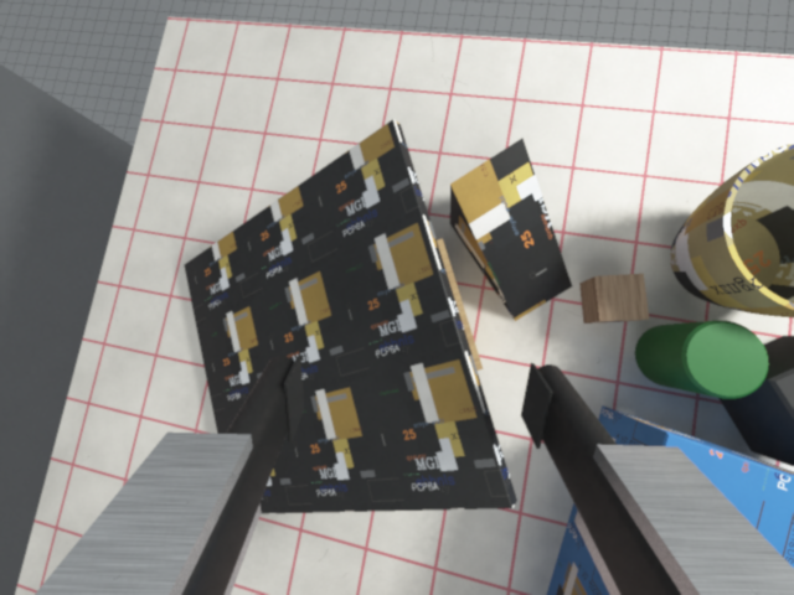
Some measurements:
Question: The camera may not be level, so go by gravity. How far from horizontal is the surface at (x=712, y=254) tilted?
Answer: approx. 86 deg

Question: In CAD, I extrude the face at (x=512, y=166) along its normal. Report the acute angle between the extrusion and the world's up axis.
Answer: approx. 40 deg

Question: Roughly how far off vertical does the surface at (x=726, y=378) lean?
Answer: approx. 90 deg

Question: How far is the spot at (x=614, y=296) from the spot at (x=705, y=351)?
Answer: approx. 47 mm

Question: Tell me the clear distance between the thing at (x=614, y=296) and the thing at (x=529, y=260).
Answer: approx. 4 mm

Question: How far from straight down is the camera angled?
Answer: approx. 10 deg

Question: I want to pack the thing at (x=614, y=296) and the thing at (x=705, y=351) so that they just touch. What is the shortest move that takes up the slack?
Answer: approx. 11 mm

